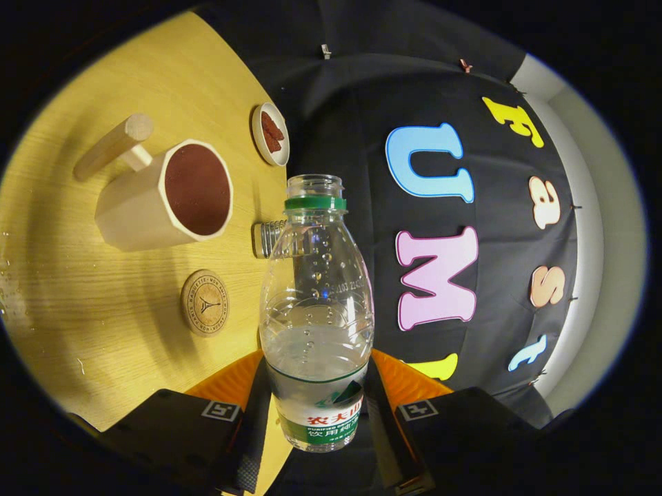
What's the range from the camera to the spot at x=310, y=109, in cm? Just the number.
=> 71.2
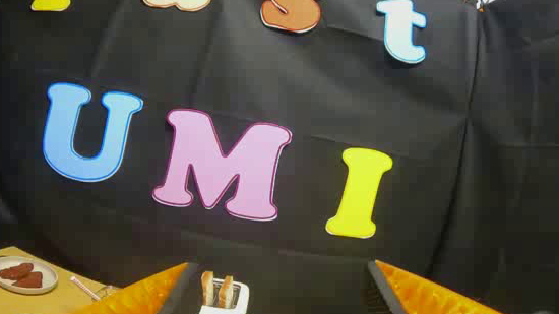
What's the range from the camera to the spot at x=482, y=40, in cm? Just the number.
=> 102.9
